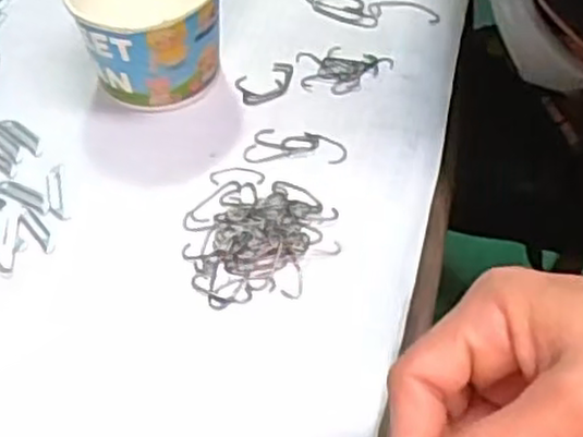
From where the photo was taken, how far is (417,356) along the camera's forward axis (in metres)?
0.247

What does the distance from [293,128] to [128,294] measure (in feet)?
0.471

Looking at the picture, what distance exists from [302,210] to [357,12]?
0.176m

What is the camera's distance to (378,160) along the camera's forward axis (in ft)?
1.517

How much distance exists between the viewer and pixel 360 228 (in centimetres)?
43.3

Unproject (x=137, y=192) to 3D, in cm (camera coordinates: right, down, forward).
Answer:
(-8.9, -1.5, 45.7)

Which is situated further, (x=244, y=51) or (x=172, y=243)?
(x=244, y=51)

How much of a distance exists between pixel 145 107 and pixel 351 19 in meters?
0.155

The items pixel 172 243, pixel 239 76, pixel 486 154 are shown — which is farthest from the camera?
pixel 486 154

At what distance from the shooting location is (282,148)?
1.541ft

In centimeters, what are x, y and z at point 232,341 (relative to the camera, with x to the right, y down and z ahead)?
(-2.9, 6.1, 39.5)

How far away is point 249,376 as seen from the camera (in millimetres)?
385

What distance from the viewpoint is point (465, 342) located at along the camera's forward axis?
0.793ft

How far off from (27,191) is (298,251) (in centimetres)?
16.3

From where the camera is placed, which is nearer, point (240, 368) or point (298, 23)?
point (240, 368)

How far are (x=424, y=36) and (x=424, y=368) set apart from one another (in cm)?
32.6

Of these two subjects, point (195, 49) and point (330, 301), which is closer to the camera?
point (330, 301)

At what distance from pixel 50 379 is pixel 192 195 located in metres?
0.128

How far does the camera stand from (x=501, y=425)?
219 mm

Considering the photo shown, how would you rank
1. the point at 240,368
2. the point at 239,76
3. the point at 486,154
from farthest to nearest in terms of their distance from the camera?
the point at 486,154 → the point at 239,76 → the point at 240,368

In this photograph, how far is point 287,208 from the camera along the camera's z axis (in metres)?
0.440

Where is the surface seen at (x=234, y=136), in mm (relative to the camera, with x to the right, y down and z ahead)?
(-34, -49, 478)

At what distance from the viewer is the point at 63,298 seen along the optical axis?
41.2 centimetres
